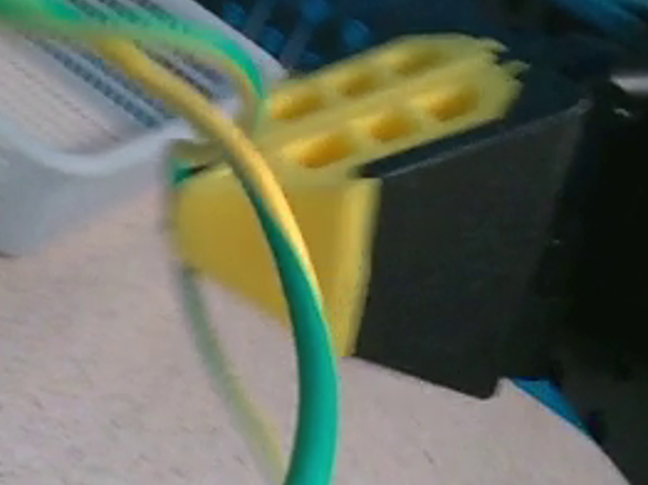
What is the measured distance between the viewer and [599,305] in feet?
0.617

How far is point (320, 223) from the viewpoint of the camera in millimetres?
161

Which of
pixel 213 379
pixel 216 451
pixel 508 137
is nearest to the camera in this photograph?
pixel 508 137

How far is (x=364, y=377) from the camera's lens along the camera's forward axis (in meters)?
0.632

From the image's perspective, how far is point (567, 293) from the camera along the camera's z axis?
187 mm

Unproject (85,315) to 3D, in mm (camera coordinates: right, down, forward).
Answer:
(-139, 43, 551)

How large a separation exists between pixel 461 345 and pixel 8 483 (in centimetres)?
32.3

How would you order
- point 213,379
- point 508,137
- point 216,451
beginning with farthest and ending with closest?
point 213,379, point 216,451, point 508,137

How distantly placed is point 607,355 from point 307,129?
0.223 ft

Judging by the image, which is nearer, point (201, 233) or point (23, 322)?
point (201, 233)

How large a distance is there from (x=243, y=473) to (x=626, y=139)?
38.1 cm

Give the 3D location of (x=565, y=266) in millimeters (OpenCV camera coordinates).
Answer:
(42, 4, 183)

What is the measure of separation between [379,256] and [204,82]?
548 millimetres

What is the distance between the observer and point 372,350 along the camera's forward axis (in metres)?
0.174

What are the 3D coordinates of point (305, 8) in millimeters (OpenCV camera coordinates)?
(-16, -174, 738)

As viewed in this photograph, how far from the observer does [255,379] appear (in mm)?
579

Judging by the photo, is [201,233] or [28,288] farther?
[28,288]

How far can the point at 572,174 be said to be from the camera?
0.171 m

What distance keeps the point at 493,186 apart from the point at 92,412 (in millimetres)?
377

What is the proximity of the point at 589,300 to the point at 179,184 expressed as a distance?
0.079 metres

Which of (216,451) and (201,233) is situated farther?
(216,451)

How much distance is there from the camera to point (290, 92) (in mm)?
190

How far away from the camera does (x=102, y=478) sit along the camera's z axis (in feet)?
1.523
